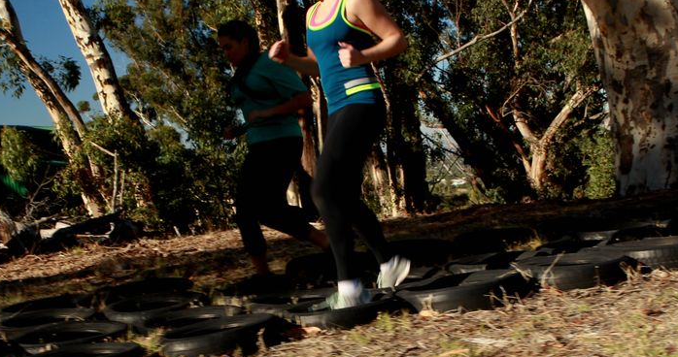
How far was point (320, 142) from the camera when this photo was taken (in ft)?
62.6

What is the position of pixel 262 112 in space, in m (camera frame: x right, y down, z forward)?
(-0.46, -0.40, 5.11)

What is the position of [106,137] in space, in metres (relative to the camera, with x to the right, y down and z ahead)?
(-3.41, -0.60, 12.37)

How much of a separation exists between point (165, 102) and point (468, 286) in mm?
26685

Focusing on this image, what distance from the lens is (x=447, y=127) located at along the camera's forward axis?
2330 cm

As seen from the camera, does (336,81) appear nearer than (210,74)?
Yes

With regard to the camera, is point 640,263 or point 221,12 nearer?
point 640,263

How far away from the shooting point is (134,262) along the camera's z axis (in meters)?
8.49

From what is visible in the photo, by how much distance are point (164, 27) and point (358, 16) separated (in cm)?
2762

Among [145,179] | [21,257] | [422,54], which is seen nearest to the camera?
[21,257]

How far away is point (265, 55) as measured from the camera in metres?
5.14

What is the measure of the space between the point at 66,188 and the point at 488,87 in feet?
42.4

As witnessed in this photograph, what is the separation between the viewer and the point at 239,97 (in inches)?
207

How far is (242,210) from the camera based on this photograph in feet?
17.6

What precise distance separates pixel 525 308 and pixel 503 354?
79cm

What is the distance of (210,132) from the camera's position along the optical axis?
16.8m

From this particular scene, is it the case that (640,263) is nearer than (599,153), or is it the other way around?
(640,263)

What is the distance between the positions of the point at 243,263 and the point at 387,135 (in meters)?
13.9

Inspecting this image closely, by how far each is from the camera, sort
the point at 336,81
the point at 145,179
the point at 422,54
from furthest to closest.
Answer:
1. the point at 422,54
2. the point at 145,179
3. the point at 336,81

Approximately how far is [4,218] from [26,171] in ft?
8.95

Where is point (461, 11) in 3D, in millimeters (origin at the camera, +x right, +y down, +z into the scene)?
(3263, -4447, 22707)

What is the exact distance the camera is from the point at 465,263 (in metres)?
5.13

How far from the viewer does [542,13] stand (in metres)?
21.0
